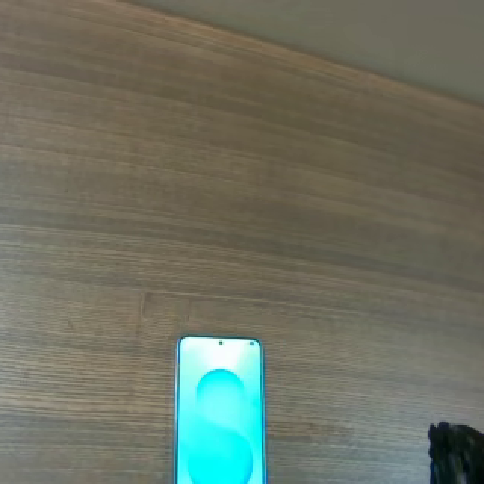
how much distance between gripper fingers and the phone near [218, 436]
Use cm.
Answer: 29.0 centimeters
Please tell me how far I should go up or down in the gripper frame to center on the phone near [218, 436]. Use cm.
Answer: 20.2 centimeters down
